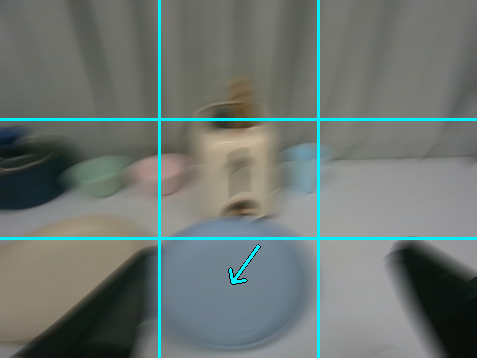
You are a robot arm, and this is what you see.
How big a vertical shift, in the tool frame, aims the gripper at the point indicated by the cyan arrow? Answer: down by 257 mm
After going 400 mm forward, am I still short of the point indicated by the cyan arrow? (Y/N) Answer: N
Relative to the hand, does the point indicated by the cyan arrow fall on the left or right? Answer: left
